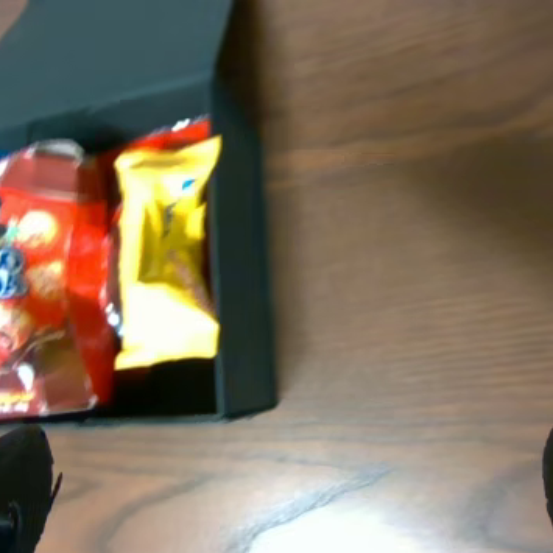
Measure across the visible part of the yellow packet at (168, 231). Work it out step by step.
Actual size ≈ 10.7 cm
Endpoints: (168, 151), (168, 360)
Apparent size = 360 - 151 = 209 px
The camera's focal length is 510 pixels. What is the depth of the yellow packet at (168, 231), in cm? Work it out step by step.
Depth = focal length * actual size / apparent size = 510 * 10.7 / 209 = 26.1 cm
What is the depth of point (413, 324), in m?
0.295
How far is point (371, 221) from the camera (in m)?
0.312
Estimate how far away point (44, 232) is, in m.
0.266
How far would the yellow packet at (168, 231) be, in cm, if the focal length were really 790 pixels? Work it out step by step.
Depth = focal length * actual size / apparent size = 790 * 10.7 / 209 = 40.4 cm
